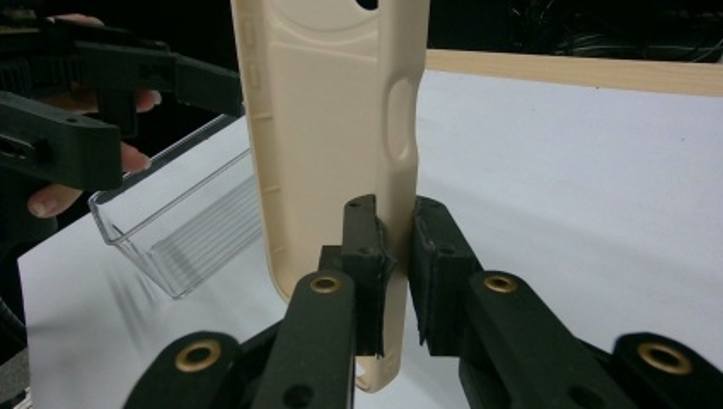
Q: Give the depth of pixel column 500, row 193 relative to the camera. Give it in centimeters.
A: 27.8 cm.
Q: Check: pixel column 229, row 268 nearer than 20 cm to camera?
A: No.
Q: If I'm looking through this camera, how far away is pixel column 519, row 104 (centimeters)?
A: 35.7 cm.
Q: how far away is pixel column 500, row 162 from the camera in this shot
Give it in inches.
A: 11.9 in.
